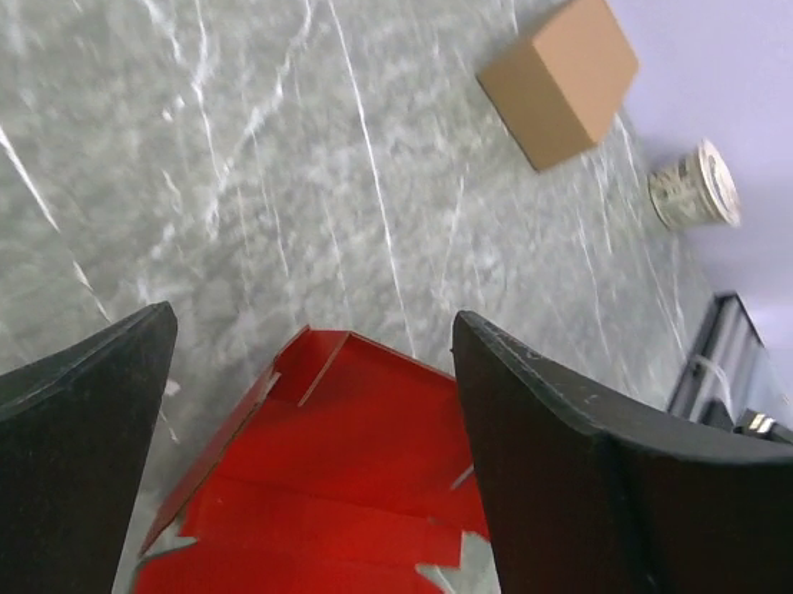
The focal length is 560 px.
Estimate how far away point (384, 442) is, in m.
0.237
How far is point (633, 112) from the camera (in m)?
0.627
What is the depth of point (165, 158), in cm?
24.9
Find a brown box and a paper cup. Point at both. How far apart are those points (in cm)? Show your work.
Brown box: pixel (558, 82), depth ≈ 39.9 cm
Paper cup: pixel (693, 192), depth ≈ 54.9 cm
Offset in the image plane ≈ 20.4 cm
Depth offset = 54.9 − 39.9 = 15.0 cm
Total distance = √(offset in the image plane² + depth offset²) = √(20.4² + 15.0²) = 25.3 cm
